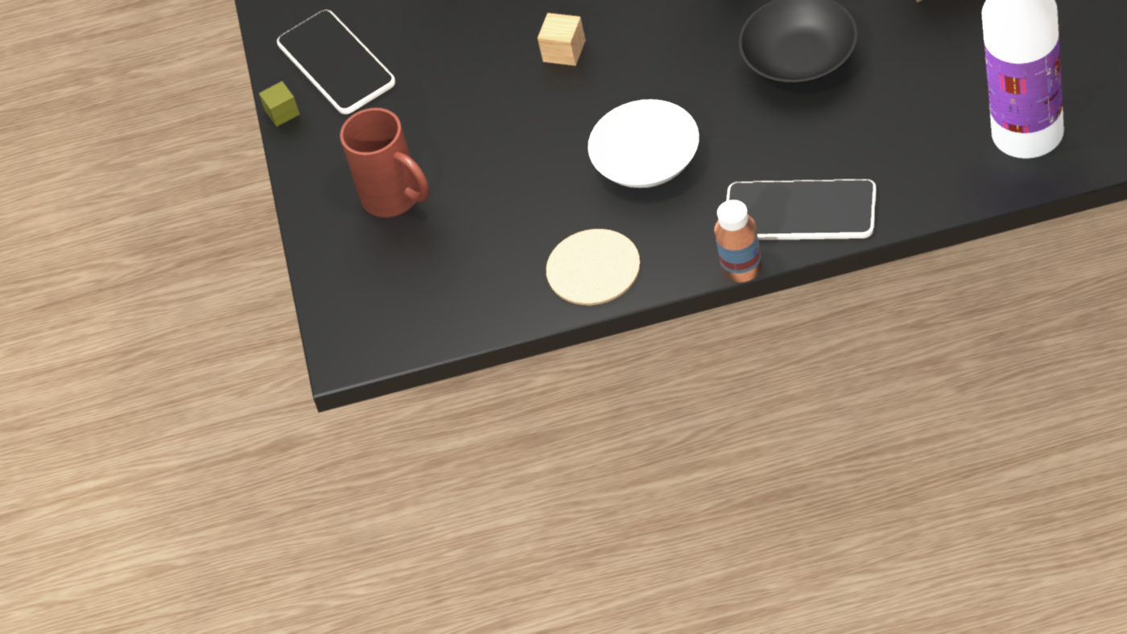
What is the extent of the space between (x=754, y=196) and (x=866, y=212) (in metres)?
0.123

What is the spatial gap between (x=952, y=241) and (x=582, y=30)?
1.659 ft

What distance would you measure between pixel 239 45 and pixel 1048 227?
48.04 inches

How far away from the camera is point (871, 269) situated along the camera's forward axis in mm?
4197

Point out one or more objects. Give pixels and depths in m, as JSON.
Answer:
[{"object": "bottle", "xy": [737, 242], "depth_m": 3.299}, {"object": "bowl", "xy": [643, 143], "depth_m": 3.484}]

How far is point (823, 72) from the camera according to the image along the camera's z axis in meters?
3.497

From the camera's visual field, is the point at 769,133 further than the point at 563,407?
No

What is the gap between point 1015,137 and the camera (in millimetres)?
3370

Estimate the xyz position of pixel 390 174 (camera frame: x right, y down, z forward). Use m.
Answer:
(-0.185, -0.152, 3.433)

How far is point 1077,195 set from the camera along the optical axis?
335.1cm

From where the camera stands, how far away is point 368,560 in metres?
4.039

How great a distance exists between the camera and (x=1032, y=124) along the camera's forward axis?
334.9 centimetres

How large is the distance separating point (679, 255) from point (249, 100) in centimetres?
133.1

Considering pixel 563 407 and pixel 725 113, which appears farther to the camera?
pixel 563 407

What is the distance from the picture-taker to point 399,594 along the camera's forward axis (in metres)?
4.000

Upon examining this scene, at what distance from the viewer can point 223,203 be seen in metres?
4.450

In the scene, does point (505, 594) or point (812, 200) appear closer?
point (812, 200)

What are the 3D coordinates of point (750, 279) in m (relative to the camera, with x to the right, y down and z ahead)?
(0.196, -0.039, 3.349)
